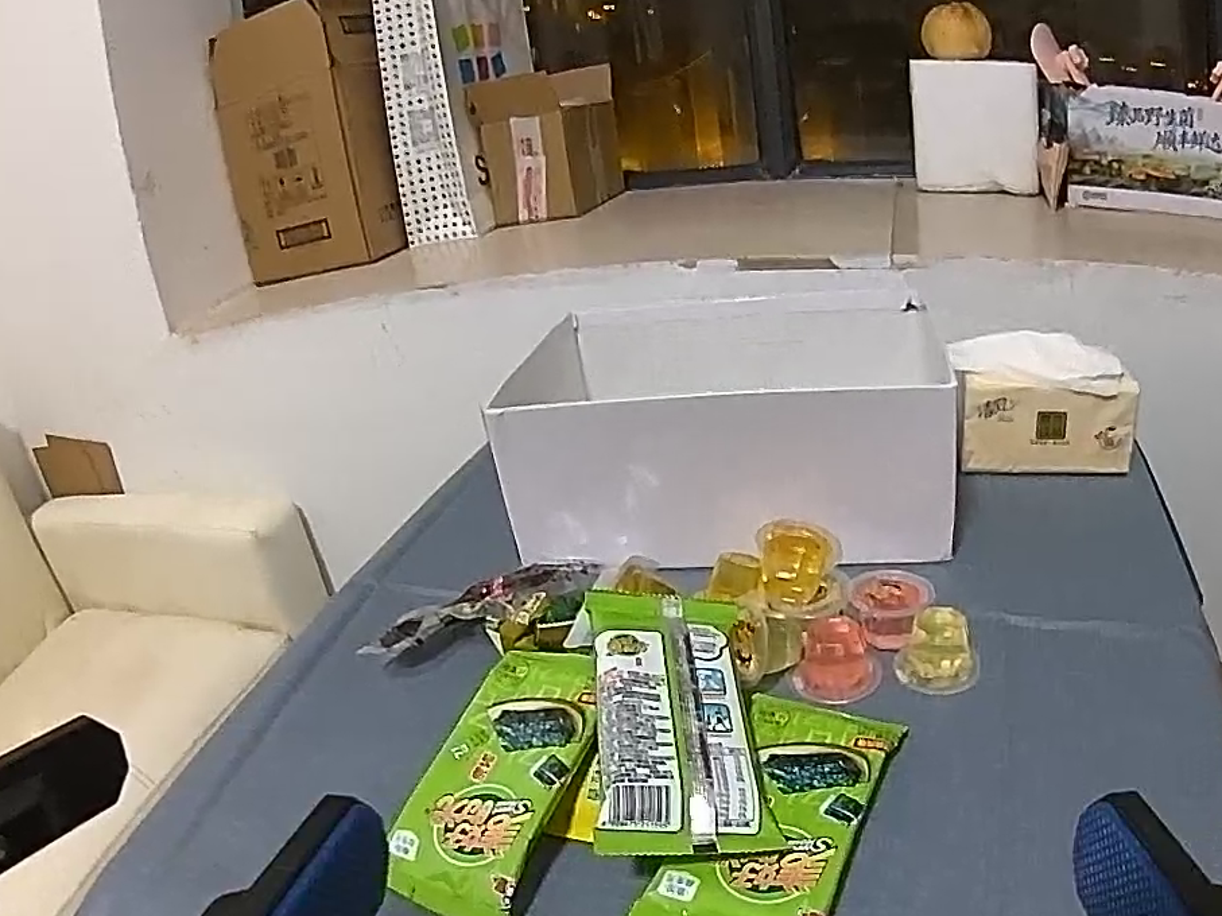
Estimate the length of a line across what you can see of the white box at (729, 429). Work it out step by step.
Physical size ≈ 28.4 cm
Opposite edges: (487, 431), (958, 428)
Size in the image = √((958 - 487)² + (431 - 428)²) = 471 px
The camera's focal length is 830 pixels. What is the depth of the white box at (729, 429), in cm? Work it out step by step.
Distance = focal length × physical size / size in the image = 830 × 28.4 / 471 = 50.0 cm
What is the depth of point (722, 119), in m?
1.158
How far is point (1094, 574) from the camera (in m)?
0.487
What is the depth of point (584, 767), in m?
0.373
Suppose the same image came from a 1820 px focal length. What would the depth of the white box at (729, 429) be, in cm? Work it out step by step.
Distance = focal length × physical size / size in the image = 1820 × 28.4 / 471 = 109.7 cm
